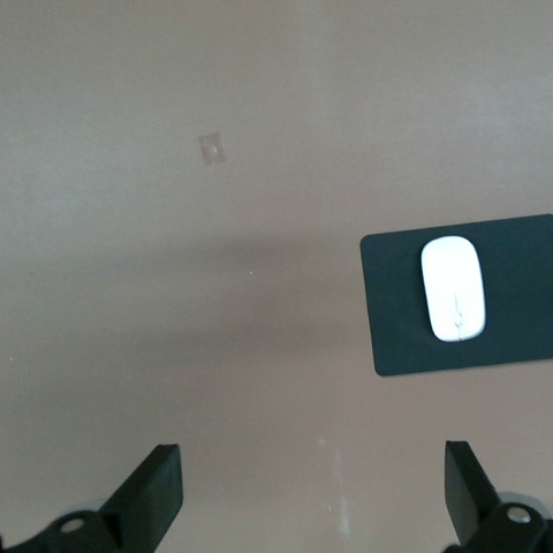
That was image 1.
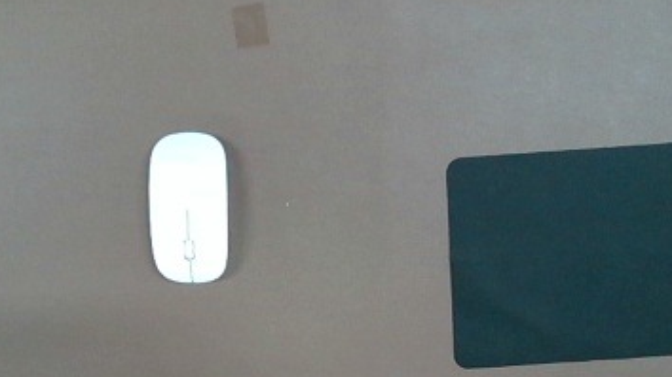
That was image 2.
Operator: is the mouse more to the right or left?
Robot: left
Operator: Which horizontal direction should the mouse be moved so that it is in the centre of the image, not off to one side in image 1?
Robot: left
